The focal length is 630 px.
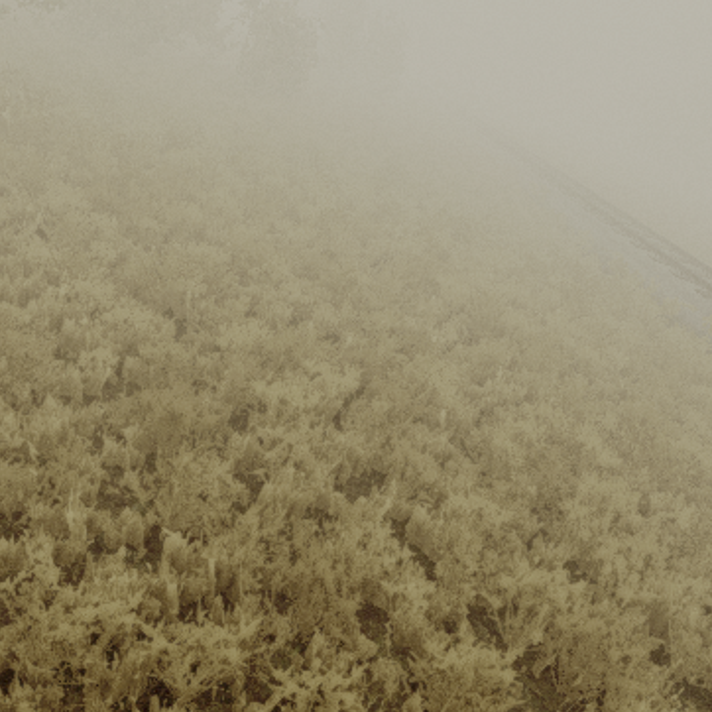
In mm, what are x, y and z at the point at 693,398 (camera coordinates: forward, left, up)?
(10164, -5445, -624)

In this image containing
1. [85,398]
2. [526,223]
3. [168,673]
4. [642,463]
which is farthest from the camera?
[526,223]

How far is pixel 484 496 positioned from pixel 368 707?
1.86 m

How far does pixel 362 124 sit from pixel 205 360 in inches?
804

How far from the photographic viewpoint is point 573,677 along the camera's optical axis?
489 cm

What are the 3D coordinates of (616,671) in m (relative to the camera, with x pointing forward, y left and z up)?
(4.52, -1.76, -2.08)

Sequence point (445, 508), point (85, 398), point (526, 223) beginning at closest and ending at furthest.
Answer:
point (445, 508) < point (85, 398) < point (526, 223)

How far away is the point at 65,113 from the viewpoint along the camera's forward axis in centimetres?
1202

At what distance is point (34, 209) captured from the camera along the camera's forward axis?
818cm

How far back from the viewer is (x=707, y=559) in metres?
5.94

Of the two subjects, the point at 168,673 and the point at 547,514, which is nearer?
the point at 168,673

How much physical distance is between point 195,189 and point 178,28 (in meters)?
16.1

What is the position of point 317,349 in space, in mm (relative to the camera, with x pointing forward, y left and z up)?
(7178, 425, 122)

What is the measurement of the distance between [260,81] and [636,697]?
23706mm

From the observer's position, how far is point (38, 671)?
12.1 ft

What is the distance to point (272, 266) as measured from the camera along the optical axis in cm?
852

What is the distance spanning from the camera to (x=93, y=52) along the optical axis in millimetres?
18480

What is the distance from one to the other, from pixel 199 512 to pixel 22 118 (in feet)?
29.6

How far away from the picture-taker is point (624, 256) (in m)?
17.1

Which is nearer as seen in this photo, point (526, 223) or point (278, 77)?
point (526, 223)

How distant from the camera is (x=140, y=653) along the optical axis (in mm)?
3594

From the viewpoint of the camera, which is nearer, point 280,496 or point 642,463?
point 280,496
